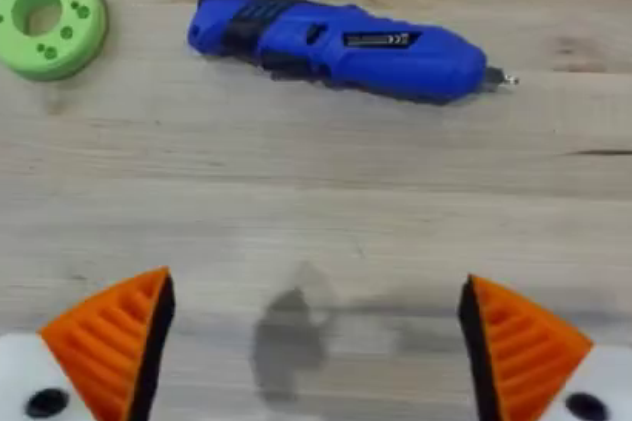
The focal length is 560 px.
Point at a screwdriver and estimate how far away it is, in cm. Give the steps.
Location: (336, 48)
Edges: (191, 20), (502, 74)
Size in pixels = √((502 − 191)² + (74 − 20)²) = 316 px
Actual size ≈ 22.2 cm
Depth = focal length × actual size / size in pixels = 560 × 22.2 / 316 = 39.3 cm
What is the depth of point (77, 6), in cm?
41.3
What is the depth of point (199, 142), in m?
0.41
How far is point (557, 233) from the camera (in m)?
0.39
